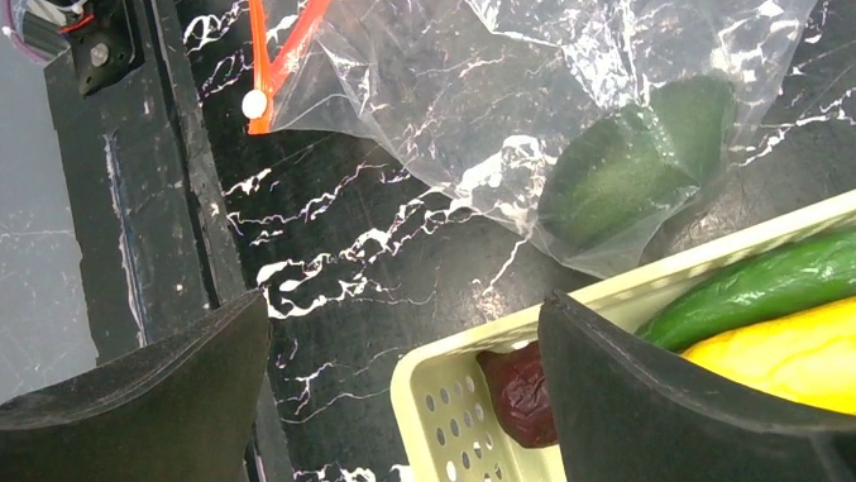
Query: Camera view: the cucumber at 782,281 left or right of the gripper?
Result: Right.
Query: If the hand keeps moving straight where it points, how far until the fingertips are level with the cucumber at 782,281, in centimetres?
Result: 4.4 centimetres.
